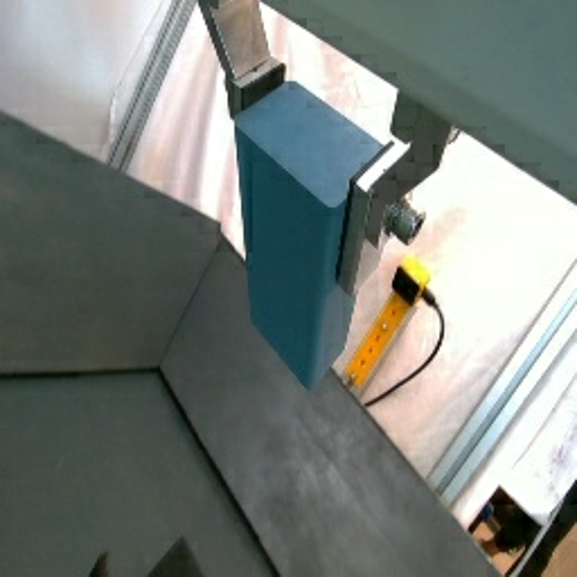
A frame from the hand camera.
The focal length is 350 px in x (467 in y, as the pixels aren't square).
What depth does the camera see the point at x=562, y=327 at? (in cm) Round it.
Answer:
47
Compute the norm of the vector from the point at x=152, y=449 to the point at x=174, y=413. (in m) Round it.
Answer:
0.07
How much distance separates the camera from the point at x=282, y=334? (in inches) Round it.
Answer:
7
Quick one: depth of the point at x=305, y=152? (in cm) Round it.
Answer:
12
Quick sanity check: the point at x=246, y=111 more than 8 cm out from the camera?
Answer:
yes
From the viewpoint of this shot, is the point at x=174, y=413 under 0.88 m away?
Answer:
yes
